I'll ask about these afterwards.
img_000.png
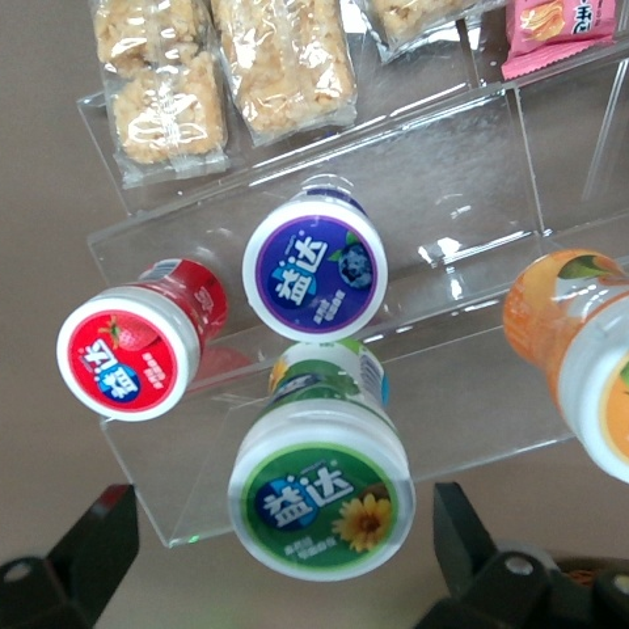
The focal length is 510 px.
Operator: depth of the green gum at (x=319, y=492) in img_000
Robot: Maybe 14.4 centimeters.
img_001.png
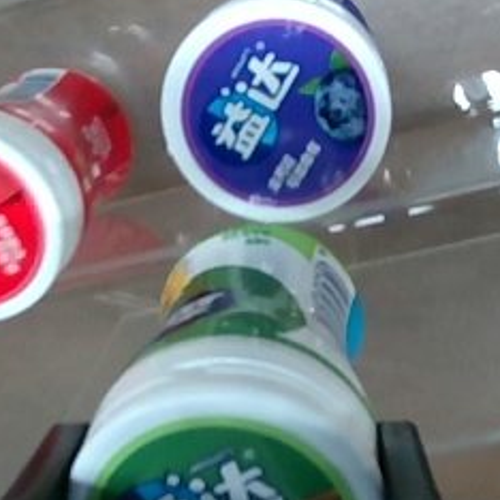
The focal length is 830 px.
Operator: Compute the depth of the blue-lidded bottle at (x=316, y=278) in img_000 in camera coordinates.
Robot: Close to 18.9 centimeters.
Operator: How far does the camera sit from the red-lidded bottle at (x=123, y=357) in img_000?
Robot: Close to 20.3 centimeters.
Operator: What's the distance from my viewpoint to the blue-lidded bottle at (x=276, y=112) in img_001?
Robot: Estimated at 19.4 centimeters.
